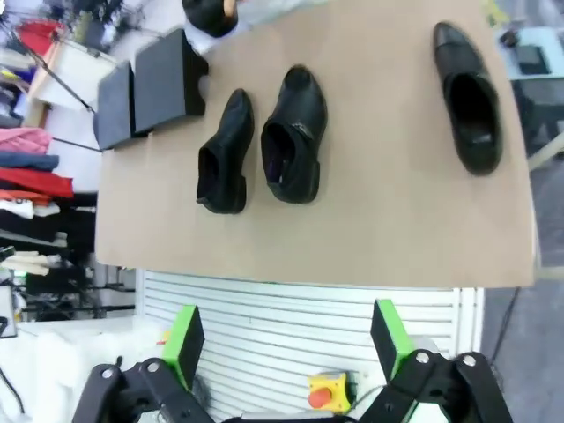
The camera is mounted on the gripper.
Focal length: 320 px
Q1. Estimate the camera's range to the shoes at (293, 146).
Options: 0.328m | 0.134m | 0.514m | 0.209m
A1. 0.514m

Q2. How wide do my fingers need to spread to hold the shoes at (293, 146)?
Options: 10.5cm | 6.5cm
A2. 10.5cm

